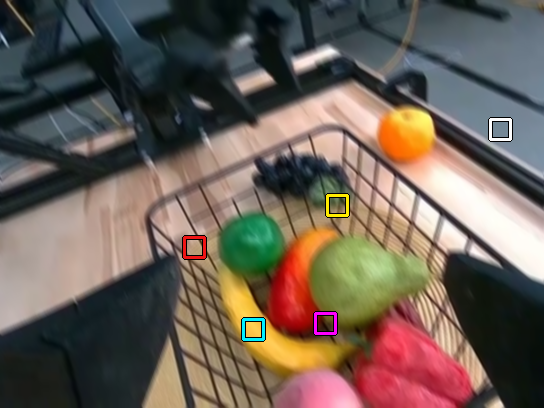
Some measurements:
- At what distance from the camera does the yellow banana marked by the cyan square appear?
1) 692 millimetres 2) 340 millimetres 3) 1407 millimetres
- 2)
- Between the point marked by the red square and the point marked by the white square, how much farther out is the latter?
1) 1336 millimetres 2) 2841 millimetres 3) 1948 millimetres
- 1)
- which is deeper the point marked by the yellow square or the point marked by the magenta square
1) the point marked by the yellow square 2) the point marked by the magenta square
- 1)
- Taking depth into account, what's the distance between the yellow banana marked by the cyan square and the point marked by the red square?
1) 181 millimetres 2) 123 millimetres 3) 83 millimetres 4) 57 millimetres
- 1)
